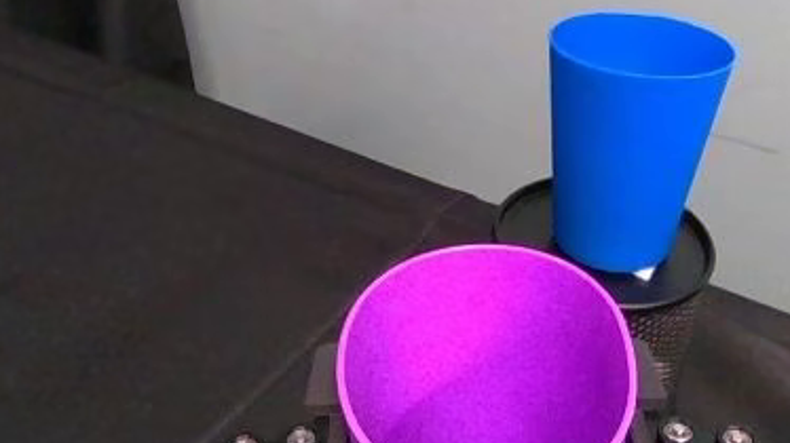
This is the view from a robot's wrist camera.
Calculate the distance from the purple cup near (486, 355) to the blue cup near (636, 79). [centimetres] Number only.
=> 12.0
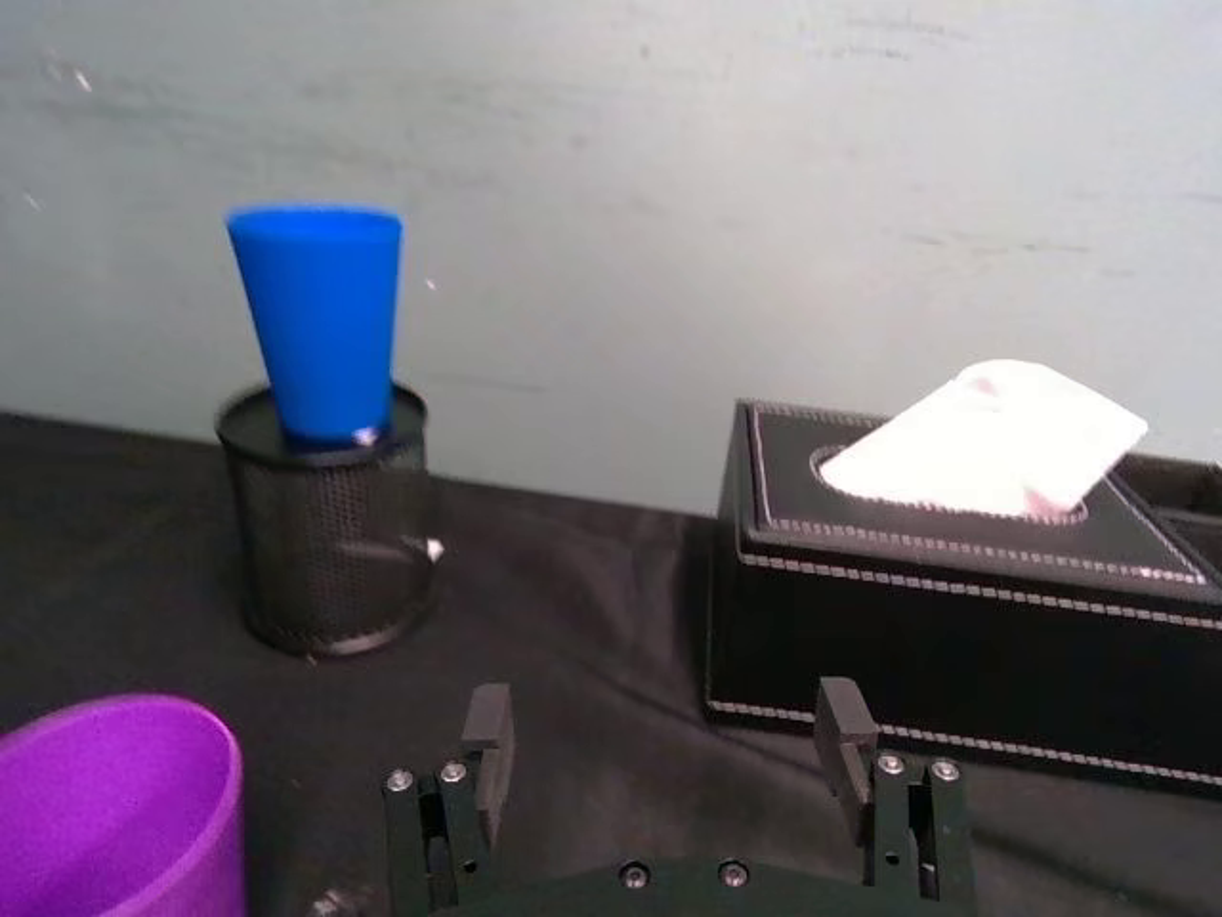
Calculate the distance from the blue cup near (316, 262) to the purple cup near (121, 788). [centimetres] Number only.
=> 17.2
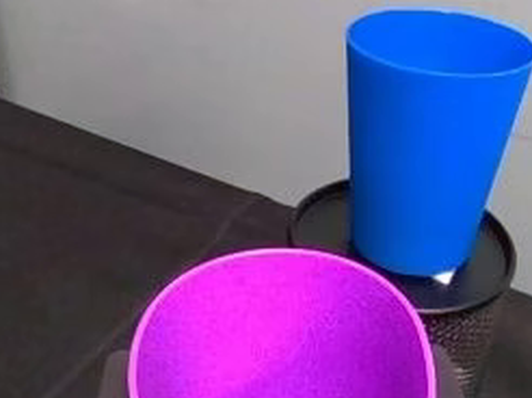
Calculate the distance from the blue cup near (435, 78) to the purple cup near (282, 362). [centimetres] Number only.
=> 12.3
